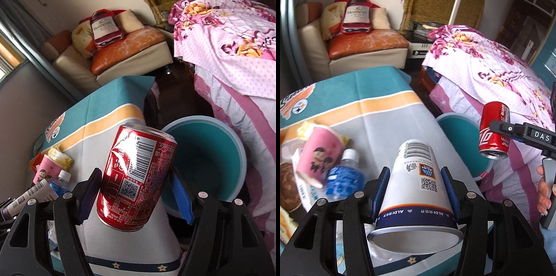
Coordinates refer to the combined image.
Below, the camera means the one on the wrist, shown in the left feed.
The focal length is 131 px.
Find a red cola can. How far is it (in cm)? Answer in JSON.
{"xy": [138, 180], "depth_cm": 9.3}
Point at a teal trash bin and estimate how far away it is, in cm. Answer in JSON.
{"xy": [218, 161], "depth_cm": 35.9}
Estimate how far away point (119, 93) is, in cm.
38.0
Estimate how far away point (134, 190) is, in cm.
9.2
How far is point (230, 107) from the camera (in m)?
0.353
